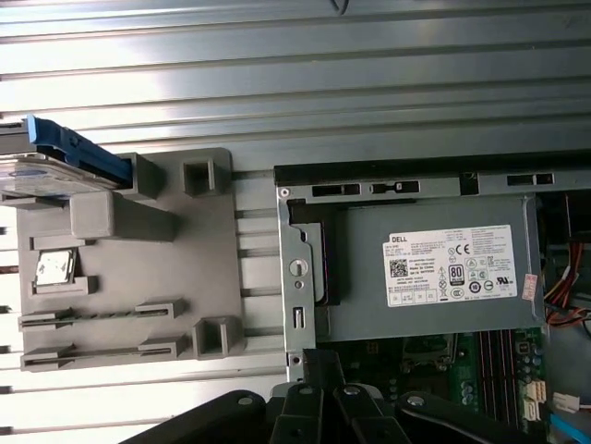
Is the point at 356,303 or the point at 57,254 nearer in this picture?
the point at 356,303

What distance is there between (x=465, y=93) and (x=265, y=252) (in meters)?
0.27

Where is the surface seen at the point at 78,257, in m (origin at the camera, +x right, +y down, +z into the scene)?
(-0.216, 0.031, 0.361)

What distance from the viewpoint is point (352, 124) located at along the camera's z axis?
37.8 cm

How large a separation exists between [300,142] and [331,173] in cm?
18.2

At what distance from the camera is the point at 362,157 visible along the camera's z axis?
1.234 ft

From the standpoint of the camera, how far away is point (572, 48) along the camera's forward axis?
0.38 meters

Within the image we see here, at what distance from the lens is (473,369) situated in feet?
1.14

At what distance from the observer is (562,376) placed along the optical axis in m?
0.36

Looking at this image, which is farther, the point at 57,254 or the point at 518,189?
the point at 57,254

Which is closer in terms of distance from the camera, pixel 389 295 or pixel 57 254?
pixel 389 295

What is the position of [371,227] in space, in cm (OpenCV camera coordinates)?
(4.5, 0.0, 21.3)

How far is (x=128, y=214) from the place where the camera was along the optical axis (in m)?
0.25

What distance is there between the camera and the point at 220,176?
351mm

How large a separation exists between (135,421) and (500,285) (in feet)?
1.17

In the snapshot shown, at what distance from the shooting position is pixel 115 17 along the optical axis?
0.38 m

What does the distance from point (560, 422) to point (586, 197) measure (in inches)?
8.82

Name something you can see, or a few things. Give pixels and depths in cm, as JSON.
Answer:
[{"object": "grey holder", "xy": [212, 267], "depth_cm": 36.3}, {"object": "power supply", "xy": [435, 267], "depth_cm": 21.3}, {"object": "disk", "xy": [42, 174], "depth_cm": 26.0}]
